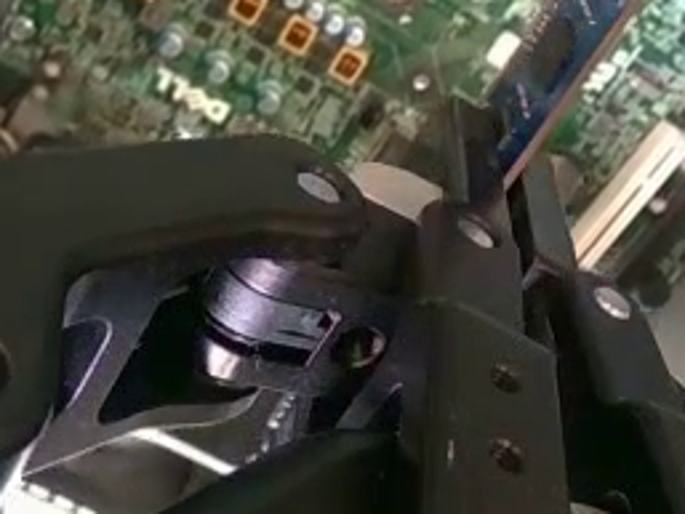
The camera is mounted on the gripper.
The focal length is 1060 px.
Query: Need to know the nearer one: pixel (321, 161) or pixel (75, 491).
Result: Pixel (321, 161)
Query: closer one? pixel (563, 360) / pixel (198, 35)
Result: Pixel (563, 360)
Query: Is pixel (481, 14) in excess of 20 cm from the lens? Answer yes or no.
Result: Yes
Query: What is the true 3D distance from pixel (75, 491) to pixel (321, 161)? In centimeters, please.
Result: 15.1 cm
